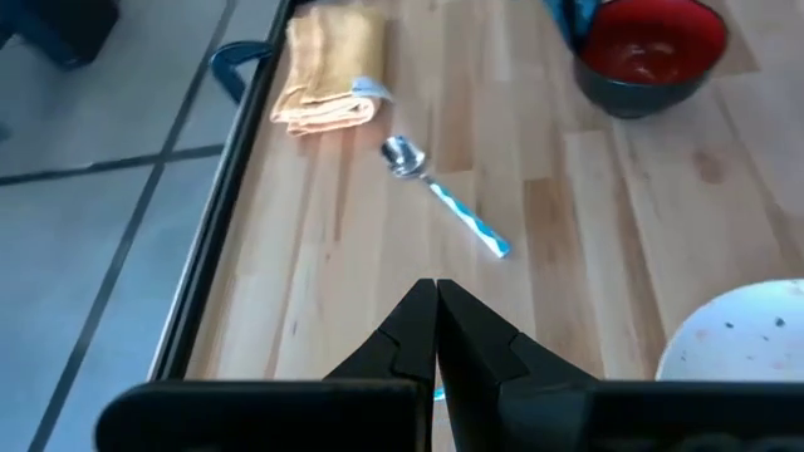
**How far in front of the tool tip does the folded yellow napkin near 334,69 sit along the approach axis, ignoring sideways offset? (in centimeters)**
Approximately 43.4 cm.

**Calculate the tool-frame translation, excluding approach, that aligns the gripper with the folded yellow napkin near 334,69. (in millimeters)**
Left by 97 mm / up by 70 mm.

